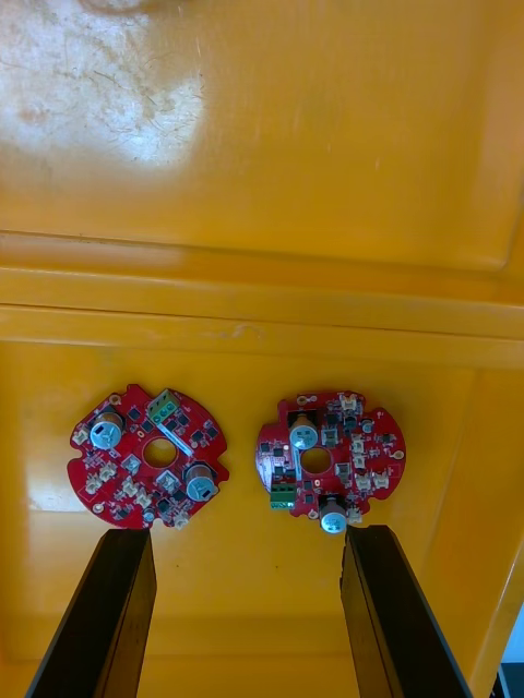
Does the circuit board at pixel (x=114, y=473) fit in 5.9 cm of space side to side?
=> No.
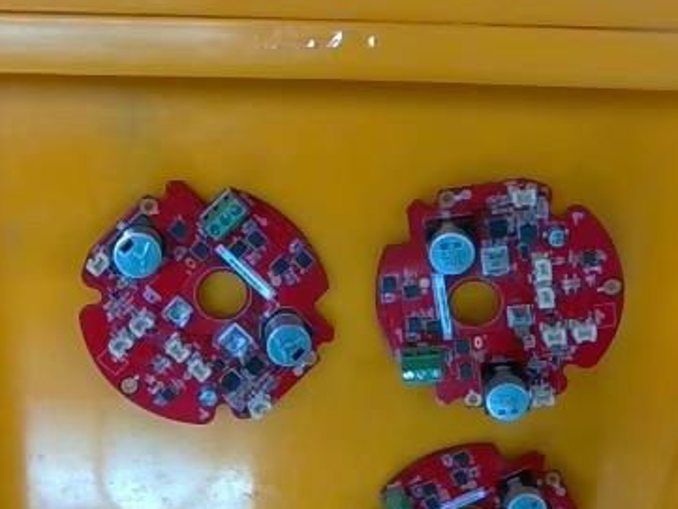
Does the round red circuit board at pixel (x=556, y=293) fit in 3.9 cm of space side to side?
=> No.
